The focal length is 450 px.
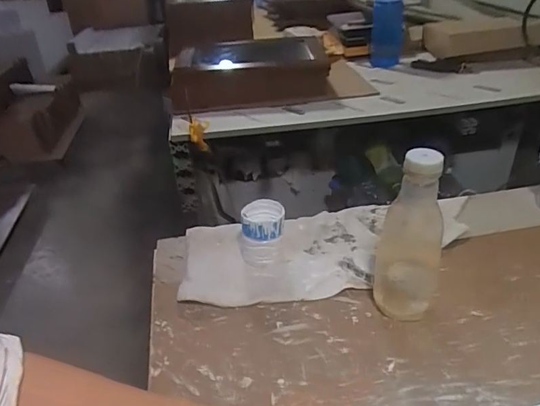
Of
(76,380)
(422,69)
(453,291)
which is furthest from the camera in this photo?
(422,69)

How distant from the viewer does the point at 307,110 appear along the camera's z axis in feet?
4.788

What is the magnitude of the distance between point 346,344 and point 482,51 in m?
1.422

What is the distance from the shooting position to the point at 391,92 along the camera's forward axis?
1668mm

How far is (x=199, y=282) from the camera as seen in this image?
67.0 centimetres

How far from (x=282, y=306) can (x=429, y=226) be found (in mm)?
227

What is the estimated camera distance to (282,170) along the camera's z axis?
1.868 metres

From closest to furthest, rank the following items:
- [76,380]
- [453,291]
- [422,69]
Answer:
[76,380], [453,291], [422,69]

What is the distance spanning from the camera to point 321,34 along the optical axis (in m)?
2.156

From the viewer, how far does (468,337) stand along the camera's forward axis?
57.2 cm

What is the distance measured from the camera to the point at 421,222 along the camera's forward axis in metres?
0.544

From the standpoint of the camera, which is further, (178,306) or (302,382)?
(178,306)

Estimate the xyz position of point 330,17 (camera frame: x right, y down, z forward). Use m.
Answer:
(0.295, -0.910, 2.229)

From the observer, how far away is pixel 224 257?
730 millimetres

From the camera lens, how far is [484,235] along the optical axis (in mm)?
740

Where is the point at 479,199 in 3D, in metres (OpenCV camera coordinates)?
(0.389, -0.006, 0.845)

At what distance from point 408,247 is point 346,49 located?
1615mm

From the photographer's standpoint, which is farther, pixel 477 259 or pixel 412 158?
pixel 477 259

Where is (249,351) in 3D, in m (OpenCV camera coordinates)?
(-0.026, 0.188, 0.571)

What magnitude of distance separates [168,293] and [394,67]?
1.377 m

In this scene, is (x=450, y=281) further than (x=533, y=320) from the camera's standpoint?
Yes

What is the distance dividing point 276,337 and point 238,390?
0.091 meters

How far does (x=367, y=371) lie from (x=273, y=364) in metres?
0.112
